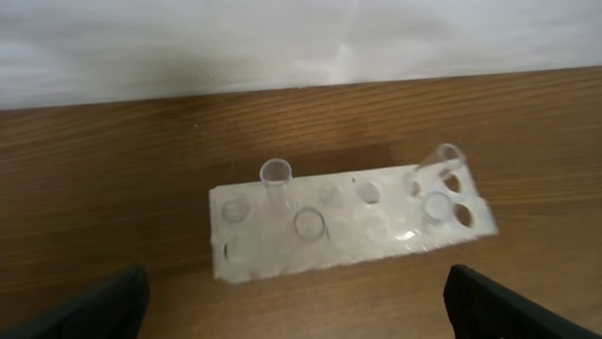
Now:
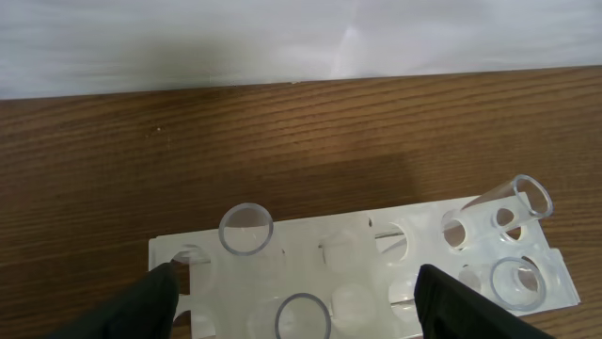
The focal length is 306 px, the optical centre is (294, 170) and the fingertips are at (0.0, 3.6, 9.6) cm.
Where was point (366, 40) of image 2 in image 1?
[356, 53]
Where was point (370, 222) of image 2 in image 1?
[353, 180]
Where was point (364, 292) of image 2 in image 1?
[349, 224]
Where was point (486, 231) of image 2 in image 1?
[432, 184]
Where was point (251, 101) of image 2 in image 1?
[266, 103]
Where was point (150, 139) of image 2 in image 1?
[189, 133]
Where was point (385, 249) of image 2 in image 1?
[363, 199]
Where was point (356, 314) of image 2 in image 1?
[343, 239]
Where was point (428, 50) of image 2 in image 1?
[407, 60]
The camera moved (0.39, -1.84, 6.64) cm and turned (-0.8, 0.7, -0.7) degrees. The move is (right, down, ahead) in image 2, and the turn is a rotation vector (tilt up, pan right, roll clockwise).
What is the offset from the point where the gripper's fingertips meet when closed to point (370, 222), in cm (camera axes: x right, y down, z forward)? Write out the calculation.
In image 1: (353, 180)
Lens distortion: small
With the camera's turn undone = (353, 180) rotated by (0.8, -0.7, 0.7) degrees = (349, 176)
Parallax in y = 176 - 222 = -46 px
Pixels from centre = 176 - 170 = 6 px
Depth = (focal length * move down - pixels from centre * move ahead) / parallax = (306 * (-1.84) - 6 * 6.64) / (-46) = (-563.04 - 39.84) / (-46) = -602.88 / (-46) = 13.1 cm
Right of the camera = (x - centre x) * depth / focal length = (370 - 294) * 13.1 / 306 = 3.3 cm
Down from the camera = (y - centre y) * depth / focal length = (222 - 170) * 13.1 / 306 = 2.2 cm
From the fingertips = (right, down, depth) - fingertips = (3.3, 2.2, 13.1) - (0.0, 3.6, 9.6) = (3.3, -1.4, 3.5) cm
Between the fingers? no
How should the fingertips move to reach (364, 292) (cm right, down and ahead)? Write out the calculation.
In image 1: (349, 224)
Lens distortion: small
With the camera's turn undone = (349, 224) rotated by (0.8, -0.7, 0.7) degrees = (344, 220)
Parallax in y = 220 - 292 = -72 px
Pixels from centre = 220 - 170 = 50 px
Depth = (focal length * move down - pixels from centre * move ahead) / parallax = (306 * (-1.84) - 50 * 6.64) / (-72) = (-563.04 - 332) / (-72) = -895.04 / (-72) = 12.4 cm
Right of the camera = (x - centre x) * depth / focal length = (364 - 294) * 12.4 / 306 = 2.8 cm
Down from the camera = (y - centre y) * depth / focal length = (292 - 170) * 12.4 / 306 = 4.9 cm
From the fingertips = (right, down, depth) - fingertips = (2.8, 4.9, 12.4) - (0.0, 3.6, 9.6) = (2.8, 1.3, 2.8) cm
Between the fingers? no
